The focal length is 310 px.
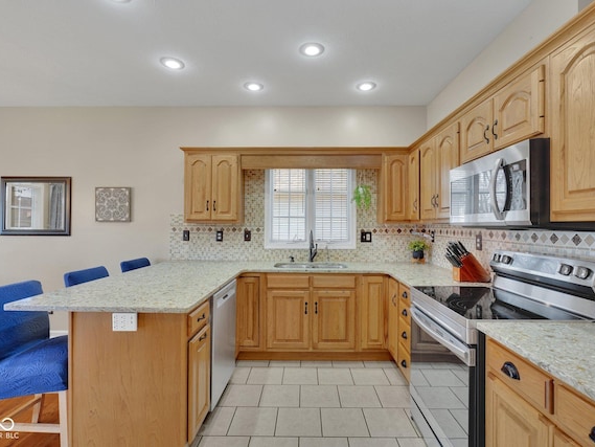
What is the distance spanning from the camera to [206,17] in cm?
208

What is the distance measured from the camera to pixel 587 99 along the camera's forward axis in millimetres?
1161

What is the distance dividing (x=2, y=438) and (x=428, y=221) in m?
3.41

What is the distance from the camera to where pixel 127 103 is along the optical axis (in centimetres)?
358

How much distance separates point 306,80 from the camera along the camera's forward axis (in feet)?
9.65

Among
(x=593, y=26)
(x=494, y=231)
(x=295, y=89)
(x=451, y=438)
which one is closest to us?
(x=593, y=26)

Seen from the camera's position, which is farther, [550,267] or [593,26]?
[550,267]

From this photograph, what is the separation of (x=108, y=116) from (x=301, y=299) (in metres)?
3.10

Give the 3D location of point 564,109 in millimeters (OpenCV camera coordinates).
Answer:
(1129, -482, 1280)

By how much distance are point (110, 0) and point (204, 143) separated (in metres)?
1.78

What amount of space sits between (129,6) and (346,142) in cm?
232

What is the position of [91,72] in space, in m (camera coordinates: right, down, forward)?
(-1.88, -1.38, 2.89)

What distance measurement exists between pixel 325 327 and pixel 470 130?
207 cm

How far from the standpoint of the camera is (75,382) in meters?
1.66

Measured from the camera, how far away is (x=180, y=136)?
368 cm

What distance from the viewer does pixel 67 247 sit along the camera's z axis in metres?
3.71

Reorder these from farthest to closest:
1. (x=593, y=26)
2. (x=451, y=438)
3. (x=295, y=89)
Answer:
1. (x=295, y=89)
2. (x=451, y=438)
3. (x=593, y=26)

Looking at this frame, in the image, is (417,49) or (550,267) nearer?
(550,267)

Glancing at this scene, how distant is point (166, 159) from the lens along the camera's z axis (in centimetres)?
367

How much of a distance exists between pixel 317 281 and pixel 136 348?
5.55 ft

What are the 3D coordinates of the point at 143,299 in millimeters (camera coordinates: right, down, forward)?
(-844, 420, 1726)

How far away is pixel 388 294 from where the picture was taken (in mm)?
2923

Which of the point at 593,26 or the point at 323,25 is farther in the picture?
the point at 323,25
